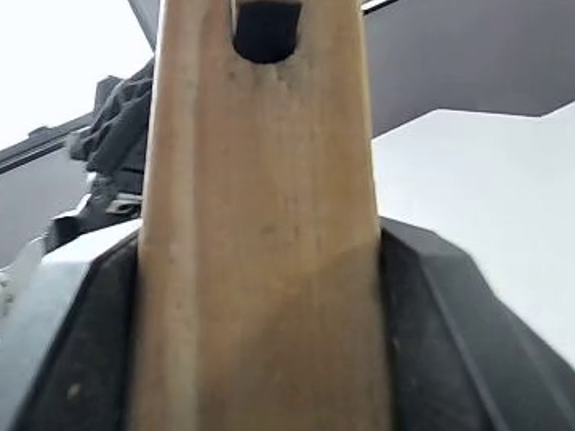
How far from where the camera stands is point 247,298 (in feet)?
0.263

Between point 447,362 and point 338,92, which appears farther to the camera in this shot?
point 338,92

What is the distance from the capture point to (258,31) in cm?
8.3

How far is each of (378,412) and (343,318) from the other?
1.6 centimetres

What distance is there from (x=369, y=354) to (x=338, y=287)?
12 millimetres

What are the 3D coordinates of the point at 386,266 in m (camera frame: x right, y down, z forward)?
(0.017, 0.009, 0.087)

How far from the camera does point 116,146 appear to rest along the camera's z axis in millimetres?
220

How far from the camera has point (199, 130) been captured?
8.5cm

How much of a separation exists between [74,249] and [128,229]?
0.036ft

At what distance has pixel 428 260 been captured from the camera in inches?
3.00

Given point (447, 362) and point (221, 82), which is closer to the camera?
point (447, 362)

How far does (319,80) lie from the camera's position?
0.088 meters

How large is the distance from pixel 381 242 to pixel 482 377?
1.28 inches

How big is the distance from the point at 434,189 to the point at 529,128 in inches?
7.52

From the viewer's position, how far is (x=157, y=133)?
8.8 centimetres

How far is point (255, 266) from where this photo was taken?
0.266 ft

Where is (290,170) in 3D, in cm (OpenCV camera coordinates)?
(0.0, -0.8, 8.4)

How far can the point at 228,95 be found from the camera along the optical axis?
3.40 inches

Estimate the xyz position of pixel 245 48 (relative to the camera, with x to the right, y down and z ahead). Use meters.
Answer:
(-0.007, -0.030, 0.086)

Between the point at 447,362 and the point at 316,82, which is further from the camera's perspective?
the point at 316,82

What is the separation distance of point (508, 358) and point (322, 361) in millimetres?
28
